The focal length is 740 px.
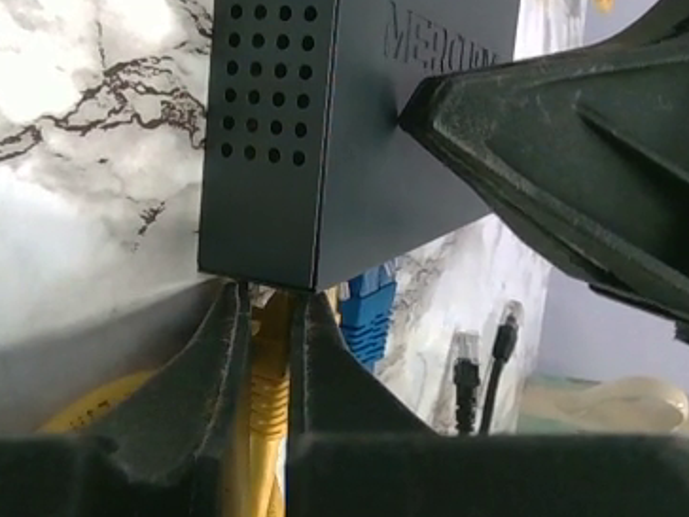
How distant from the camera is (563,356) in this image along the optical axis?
729mm

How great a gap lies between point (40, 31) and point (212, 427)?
0.057 m

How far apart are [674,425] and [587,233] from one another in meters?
0.487

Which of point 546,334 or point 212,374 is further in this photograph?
point 546,334

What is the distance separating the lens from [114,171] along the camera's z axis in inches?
4.51

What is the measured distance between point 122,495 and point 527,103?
0.132 meters

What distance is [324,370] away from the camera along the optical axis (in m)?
0.101

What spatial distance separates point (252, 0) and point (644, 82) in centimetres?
9.1

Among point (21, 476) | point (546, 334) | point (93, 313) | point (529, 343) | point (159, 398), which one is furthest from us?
point (546, 334)

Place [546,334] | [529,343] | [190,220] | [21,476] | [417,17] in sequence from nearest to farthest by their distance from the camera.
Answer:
1. [21,476]
2. [190,220]
3. [417,17]
4. [529,343]
5. [546,334]

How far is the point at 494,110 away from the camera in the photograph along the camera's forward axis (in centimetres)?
15.2

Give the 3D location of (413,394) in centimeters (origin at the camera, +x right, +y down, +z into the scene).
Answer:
(2.8, 5.5, 30.6)

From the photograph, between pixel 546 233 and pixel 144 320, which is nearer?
pixel 144 320

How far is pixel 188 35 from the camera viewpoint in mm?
127

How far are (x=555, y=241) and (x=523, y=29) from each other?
0.266 meters

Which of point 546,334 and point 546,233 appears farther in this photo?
point 546,334

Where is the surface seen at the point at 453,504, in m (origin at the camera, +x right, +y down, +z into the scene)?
(0.005, 0.011, 0.033)

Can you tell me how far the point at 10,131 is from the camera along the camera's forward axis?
0.095 metres

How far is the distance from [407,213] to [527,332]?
466mm

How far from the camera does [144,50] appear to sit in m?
0.116

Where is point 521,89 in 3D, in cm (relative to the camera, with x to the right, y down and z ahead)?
(3.7, -3.5, 15.4)

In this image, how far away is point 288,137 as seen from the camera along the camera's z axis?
0.429 ft

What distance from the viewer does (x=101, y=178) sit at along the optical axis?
112mm
